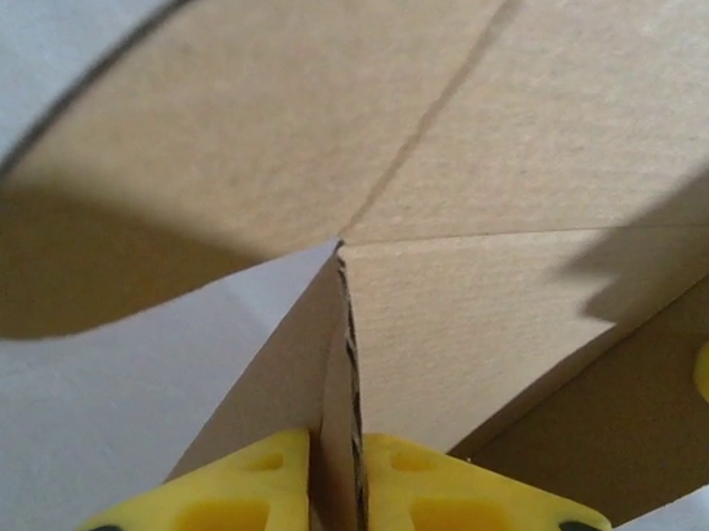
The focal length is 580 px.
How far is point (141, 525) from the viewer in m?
0.064

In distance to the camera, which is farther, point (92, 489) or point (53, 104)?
point (53, 104)

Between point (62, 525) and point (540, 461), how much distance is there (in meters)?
0.176

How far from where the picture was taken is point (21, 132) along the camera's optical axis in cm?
29.5

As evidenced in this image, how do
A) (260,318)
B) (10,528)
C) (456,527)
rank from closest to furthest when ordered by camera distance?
1. (456,527)
2. (10,528)
3. (260,318)

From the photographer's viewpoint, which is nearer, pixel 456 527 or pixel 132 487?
pixel 456 527

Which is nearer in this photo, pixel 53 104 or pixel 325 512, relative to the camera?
pixel 325 512

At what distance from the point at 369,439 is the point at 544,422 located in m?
0.150

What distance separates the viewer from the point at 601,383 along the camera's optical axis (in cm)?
19.9

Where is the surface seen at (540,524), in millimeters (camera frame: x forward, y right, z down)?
(65, 21, 29)

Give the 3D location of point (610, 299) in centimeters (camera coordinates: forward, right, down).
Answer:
(15.5, 6.8, 0.9)

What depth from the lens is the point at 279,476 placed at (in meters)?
0.075

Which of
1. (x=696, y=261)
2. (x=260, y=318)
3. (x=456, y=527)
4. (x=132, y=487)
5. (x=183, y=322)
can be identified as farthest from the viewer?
(x=260, y=318)

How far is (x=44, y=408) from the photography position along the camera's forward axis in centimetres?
22.3

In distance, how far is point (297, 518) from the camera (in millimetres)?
66

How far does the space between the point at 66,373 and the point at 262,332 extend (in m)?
0.095

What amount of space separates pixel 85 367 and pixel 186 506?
196 millimetres

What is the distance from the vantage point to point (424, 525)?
70 millimetres

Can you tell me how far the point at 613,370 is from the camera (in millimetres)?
195

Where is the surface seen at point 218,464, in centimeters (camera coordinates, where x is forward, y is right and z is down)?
(7.9, -1.9, 2.7)

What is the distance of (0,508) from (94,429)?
41mm

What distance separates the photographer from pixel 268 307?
307mm

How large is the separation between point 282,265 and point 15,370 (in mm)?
148
